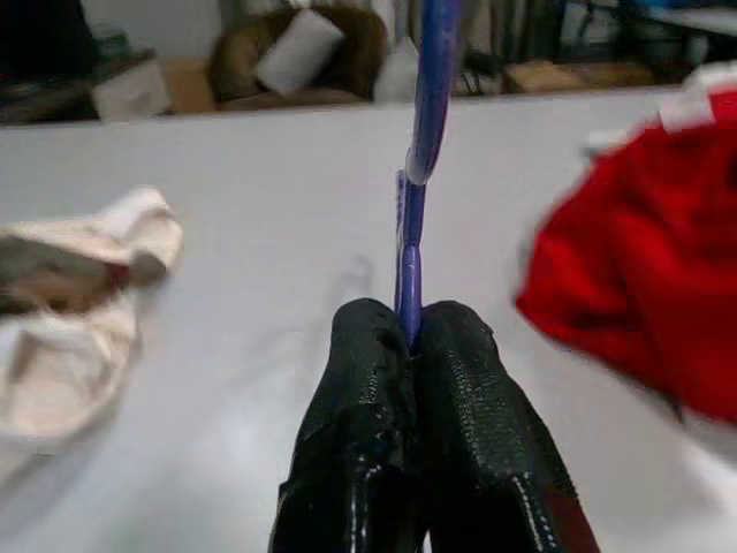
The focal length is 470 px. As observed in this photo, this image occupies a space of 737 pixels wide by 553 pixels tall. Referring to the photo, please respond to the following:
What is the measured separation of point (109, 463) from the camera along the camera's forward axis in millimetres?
239

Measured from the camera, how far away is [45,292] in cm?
28.4

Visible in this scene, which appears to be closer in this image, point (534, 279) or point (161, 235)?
point (534, 279)

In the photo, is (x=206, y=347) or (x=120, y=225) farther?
(x=120, y=225)

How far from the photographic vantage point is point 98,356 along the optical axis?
0.837 feet

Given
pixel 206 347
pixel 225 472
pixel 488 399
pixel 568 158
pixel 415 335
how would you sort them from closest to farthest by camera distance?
pixel 488 399
pixel 415 335
pixel 225 472
pixel 206 347
pixel 568 158

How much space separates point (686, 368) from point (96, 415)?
30.4cm

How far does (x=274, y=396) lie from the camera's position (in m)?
0.27

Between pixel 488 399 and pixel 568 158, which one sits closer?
pixel 488 399

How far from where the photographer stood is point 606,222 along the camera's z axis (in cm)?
28.4

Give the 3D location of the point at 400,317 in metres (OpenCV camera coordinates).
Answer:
(0.007, 0.010, 0.097)

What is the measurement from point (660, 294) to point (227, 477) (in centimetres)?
23.4

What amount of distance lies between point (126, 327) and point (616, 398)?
0.30m

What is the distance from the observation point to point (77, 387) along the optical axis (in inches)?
9.65

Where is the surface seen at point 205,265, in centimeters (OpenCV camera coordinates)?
(-13.3, -0.5, 38.2)

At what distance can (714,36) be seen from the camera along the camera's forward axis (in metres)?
1.04

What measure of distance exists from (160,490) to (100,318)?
4.88 inches

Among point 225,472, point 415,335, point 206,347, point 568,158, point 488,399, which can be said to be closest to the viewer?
point 488,399

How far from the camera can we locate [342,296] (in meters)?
0.34

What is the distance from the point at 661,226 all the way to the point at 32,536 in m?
0.34

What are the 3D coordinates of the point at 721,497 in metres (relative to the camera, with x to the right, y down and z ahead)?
(0.155, 0.099, 0.202)

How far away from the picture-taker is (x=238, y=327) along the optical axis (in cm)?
31.8

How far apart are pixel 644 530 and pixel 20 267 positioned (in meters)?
0.36
